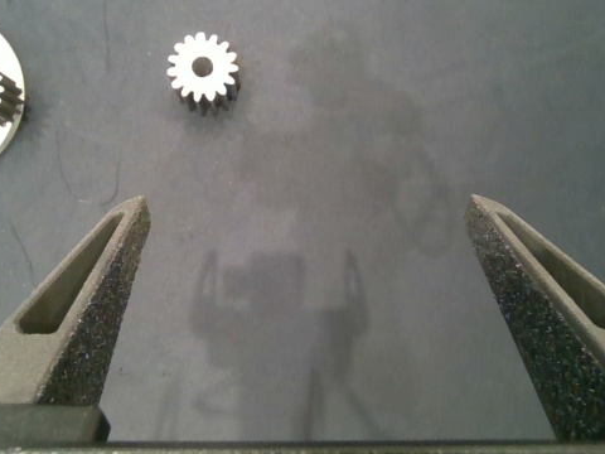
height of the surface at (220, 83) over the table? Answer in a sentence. Relative to the table, the height of the surface at (220, 83) is 3.0 cm.
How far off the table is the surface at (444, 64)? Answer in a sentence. Relative to the table, the height of the surface at (444, 64) is 0.0 cm.
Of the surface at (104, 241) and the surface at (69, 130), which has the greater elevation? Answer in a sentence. Of the surface at (104, 241) and the surface at (69, 130), the surface at (104, 241) is higher.
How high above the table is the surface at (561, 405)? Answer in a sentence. Relative to the table, the height of the surface at (561, 405) is 22.8 cm.
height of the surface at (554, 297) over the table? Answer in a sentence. Measured up from the table, the surface at (554, 297) is at 22.8 cm.
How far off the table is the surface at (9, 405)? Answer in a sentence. The surface at (9, 405) is 24.6 cm above the table.
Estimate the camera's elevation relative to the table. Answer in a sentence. The lens's height over the table is 31.2 cm.
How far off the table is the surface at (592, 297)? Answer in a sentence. The surface at (592, 297) is 22.5 cm above the table.
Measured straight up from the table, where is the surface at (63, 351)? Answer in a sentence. Relative to the table, the height of the surface at (63, 351) is 23.6 cm.
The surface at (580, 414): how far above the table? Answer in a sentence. Relative to the table, the height of the surface at (580, 414) is 23.4 cm.
